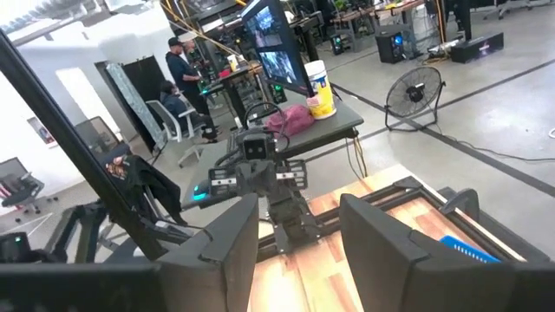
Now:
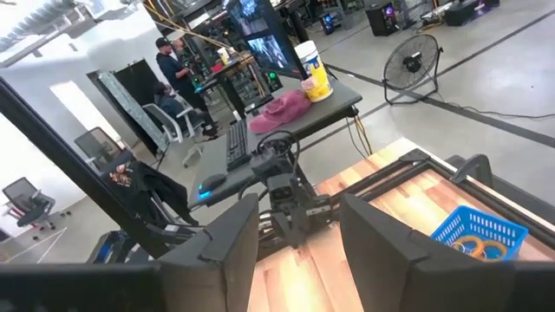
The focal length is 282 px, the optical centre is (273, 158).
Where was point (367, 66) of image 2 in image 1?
[371, 90]
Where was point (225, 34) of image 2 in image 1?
[237, 42]
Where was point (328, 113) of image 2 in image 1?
[329, 132]
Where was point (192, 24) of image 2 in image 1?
[205, 28]
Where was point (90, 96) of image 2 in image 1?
[95, 85]
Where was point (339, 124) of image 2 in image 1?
[338, 143]
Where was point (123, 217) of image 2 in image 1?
[120, 208]
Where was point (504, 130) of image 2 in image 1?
[496, 168]
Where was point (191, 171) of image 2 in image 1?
[186, 171]
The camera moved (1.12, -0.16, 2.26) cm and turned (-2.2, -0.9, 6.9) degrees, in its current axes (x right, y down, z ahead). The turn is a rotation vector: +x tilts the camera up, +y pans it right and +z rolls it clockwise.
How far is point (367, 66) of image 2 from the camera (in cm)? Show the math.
In image 1: (371, 90)
Lens distortion: small
Without the rotation = (371, 90) rotated by (2.2, 0.9, -6.9) degrees = (367, 66)
Parallax in x = 367 - 367 = 0 px, too small to triangulate
Depth by eye ≈ 426.4 cm
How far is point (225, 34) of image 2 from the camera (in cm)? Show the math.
In image 1: (237, 42)
Lens distortion: small
Without the rotation = (237, 42) rotated by (2.2, 0.9, -6.9) degrees = (226, 34)
Parallax in x = 226 - 225 = 1 px, too small to triangulate
Depth by eye ≈ 459.9 cm
